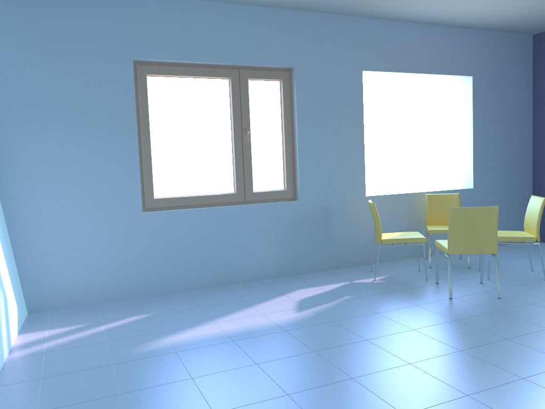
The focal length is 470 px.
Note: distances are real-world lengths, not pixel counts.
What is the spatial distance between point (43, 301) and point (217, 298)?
1.35m

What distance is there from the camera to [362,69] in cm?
474

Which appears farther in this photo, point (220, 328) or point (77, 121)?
point (77, 121)

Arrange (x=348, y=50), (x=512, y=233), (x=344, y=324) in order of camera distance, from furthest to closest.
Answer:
(x=348, y=50) > (x=512, y=233) > (x=344, y=324)

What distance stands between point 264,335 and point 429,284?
1.75 meters

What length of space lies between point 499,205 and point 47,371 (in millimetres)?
5047

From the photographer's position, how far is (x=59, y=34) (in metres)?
3.63

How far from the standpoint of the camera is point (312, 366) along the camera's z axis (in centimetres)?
248

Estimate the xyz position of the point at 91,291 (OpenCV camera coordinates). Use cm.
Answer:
(-146, 71, 383)

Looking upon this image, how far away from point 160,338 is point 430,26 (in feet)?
13.7

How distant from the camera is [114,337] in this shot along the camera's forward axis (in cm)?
303

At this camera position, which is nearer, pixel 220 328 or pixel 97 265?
pixel 220 328

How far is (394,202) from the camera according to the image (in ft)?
16.4

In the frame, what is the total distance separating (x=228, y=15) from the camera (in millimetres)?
4152

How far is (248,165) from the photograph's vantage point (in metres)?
4.37

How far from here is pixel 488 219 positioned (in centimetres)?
350

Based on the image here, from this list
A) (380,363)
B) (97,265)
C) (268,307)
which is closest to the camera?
(380,363)

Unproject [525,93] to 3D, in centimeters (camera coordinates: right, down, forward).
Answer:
(304, -133, 568)

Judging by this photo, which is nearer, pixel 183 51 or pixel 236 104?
pixel 183 51

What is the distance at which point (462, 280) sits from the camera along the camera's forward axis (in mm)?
4111

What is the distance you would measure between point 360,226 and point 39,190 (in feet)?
9.73

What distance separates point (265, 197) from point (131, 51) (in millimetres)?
1715

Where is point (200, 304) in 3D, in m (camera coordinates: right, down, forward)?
(-0.56, 0.79, 3.70)
